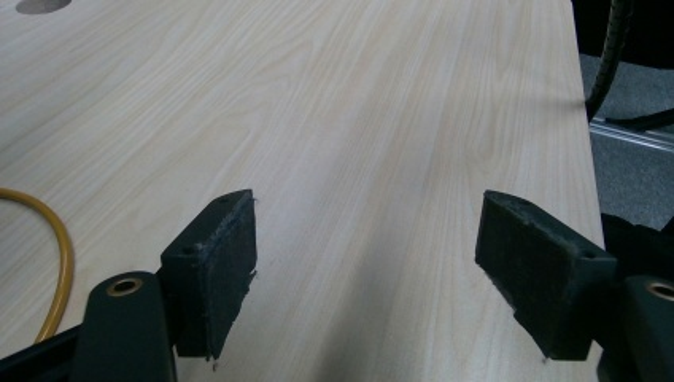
Identify whichever of the spot at pixel (415,172) and the spot at pixel (102,261) lies farther from the camera. The spot at pixel (415,172) is the farther one.
Can you tell how far the spot at pixel (442,274) is from the camera? A rough figure will do. Close to 18 centimetres.
From the camera's viewpoint, is the spot at pixel (266,123) closer in than the spot at pixel (86,285)? No
